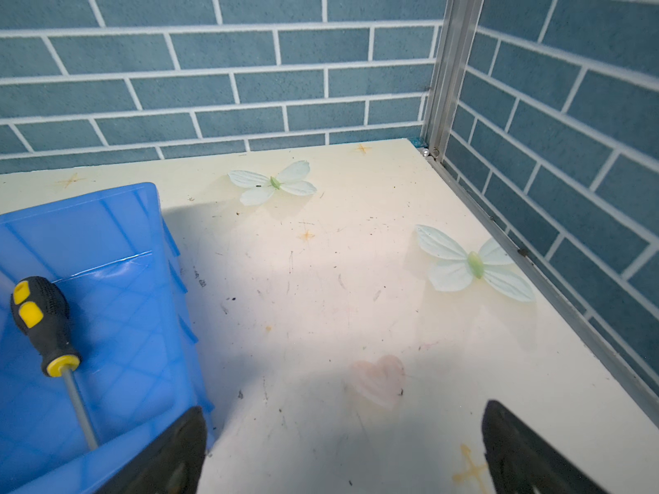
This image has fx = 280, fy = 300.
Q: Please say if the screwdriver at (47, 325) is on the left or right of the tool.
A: left
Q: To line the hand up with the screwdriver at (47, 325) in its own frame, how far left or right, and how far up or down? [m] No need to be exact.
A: 0.19 to the left and 0.03 down
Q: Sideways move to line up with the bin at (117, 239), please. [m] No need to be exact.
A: 0.18 to the left
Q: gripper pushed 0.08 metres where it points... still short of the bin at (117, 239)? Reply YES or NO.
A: YES.
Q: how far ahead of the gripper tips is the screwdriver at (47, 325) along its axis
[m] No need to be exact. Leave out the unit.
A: 0.08
